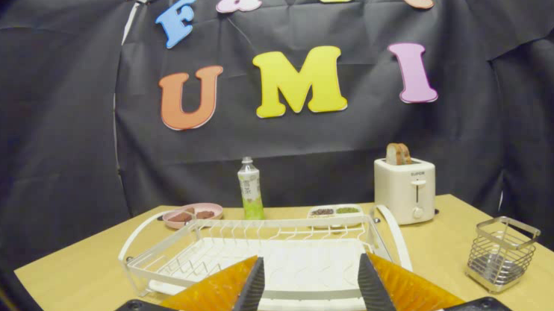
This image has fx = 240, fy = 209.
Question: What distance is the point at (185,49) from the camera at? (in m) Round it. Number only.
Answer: 0.94

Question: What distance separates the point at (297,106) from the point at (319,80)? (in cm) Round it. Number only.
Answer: 14

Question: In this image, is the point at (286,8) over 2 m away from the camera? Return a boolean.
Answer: False

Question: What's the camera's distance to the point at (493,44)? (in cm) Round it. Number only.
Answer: 59

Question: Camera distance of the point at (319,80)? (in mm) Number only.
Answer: 860

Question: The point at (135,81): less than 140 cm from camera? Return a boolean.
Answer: True

